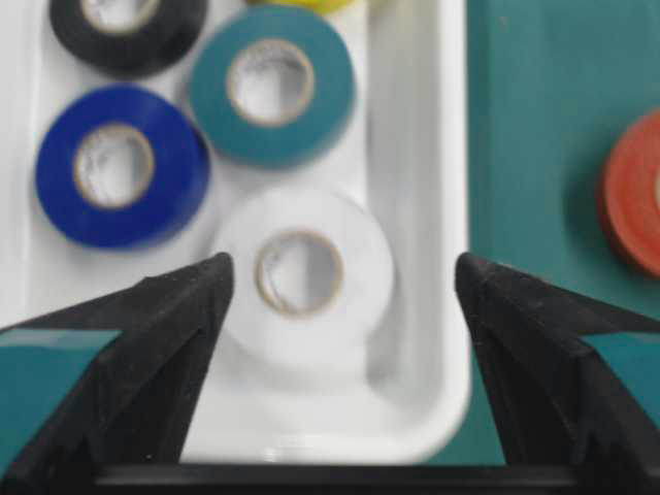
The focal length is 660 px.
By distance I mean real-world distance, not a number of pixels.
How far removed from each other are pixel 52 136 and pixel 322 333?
0.149 meters

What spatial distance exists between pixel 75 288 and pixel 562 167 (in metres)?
0.223

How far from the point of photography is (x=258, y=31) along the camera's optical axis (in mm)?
289

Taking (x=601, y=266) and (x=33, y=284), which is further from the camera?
(x=33, y=284)

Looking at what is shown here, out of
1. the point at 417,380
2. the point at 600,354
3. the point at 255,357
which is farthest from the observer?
the point at 255,357

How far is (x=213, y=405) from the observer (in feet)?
0.938

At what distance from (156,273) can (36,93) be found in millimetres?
108

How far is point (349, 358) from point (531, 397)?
0.158 m

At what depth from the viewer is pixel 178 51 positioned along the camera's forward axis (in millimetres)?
304

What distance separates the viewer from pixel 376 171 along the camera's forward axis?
0.293m

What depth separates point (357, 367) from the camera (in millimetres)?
283

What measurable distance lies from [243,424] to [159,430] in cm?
14.5

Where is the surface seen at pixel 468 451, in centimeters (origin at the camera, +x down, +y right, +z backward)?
(8.8, 5.8, -27.2)

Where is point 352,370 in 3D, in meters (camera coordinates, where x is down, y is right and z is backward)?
(0.058, 0.011, -0.284)

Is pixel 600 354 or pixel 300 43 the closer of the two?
pixel 600 354

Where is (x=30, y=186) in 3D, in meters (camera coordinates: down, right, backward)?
(-0.023, -0.141, -0.316)

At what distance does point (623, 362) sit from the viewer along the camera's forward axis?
94 mm

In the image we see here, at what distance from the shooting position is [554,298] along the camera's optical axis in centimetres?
12.3

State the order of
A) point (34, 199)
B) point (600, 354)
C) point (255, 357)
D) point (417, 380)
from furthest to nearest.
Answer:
point (34, 199), point (255, 357), point (417, 380), point (600, 354)

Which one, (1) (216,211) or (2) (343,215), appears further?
(1) (216,211)

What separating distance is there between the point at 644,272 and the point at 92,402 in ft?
0.757

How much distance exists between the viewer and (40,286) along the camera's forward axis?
12.19 inches

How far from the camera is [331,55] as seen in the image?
282 millimetres
